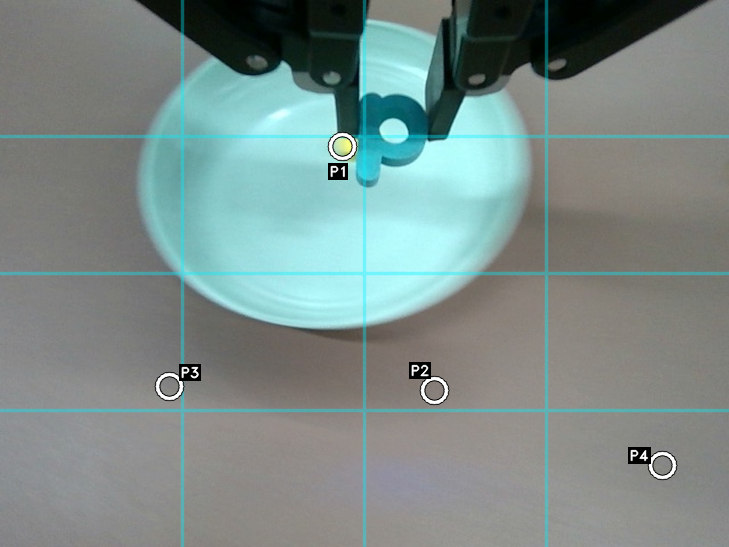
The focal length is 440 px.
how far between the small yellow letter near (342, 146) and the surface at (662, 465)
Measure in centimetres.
22.1
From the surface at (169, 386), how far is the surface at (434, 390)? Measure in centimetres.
12.7
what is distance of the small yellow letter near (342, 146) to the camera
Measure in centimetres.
25.6
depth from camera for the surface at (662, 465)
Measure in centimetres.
18.9
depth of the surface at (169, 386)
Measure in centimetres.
21.1
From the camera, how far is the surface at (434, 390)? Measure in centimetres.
20.5
